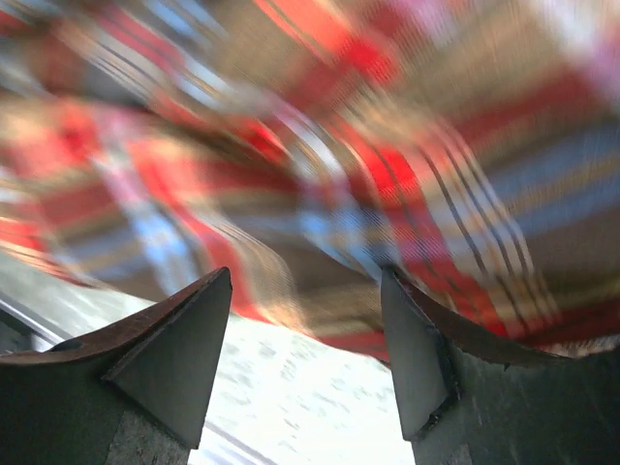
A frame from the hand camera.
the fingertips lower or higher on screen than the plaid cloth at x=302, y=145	lower
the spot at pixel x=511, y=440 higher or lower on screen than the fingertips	lower
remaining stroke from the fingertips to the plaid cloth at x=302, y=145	5.6 cm
